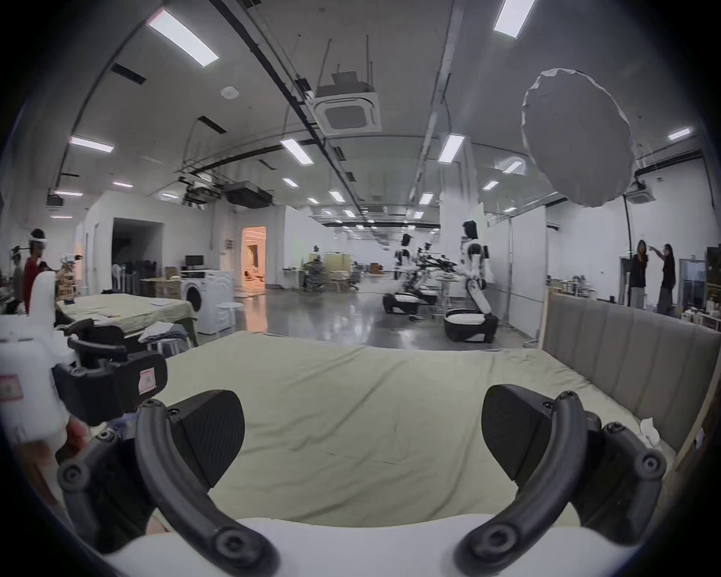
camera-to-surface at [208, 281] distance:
7.5 feet
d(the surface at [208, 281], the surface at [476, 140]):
26.2 feet
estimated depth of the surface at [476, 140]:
17.1 feet
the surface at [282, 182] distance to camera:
28.4 feet
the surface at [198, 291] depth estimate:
7.5 feet
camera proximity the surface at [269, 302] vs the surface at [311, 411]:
the surface at [311, 411]
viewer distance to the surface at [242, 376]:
2.4 feet
